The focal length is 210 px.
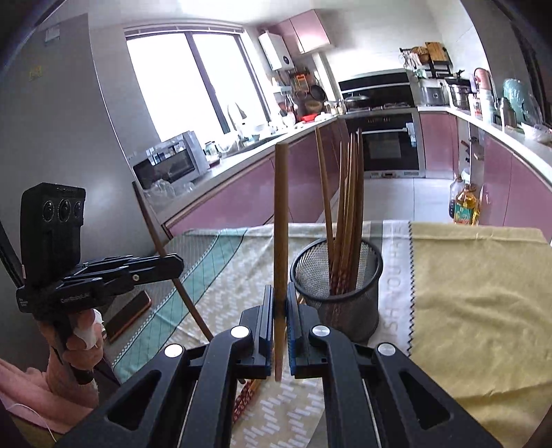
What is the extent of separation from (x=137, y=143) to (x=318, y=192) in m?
1.40

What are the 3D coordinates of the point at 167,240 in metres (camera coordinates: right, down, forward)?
(-0.355, 0.050, 0.632)

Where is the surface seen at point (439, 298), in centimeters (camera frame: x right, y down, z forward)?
(20.3, 8.9, 19.3)

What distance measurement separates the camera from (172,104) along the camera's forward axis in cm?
130.5

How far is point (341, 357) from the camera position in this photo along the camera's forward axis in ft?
0.19

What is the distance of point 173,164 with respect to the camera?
34.62 inches

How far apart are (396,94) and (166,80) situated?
7.629 ft

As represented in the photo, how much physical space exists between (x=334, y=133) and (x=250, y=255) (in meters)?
2.07

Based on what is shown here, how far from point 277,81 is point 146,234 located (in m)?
2.26

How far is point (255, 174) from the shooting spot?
1094 millimetres

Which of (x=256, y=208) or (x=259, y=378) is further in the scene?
(x=256, y=208)

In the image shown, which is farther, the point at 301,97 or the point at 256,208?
the point at 301,97

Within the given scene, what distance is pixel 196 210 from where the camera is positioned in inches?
31.91

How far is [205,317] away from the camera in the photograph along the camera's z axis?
0.31 meters

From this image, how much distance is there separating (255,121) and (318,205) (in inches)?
46.79

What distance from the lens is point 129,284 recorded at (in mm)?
124

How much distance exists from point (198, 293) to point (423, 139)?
2331mm

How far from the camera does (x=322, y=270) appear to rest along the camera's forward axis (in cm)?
22.5

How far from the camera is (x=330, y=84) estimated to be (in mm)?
2249

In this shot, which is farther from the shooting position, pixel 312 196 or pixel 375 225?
pixel 312 196

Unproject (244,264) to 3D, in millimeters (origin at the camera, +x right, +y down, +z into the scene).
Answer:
(-59, 77, 395)

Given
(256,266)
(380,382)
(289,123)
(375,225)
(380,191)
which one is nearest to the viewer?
(380,382)

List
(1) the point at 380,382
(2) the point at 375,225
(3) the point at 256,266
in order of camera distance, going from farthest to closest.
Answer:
(3) the point at 256,266 > (2) the point at 375,225 > (1) the point at 380,382
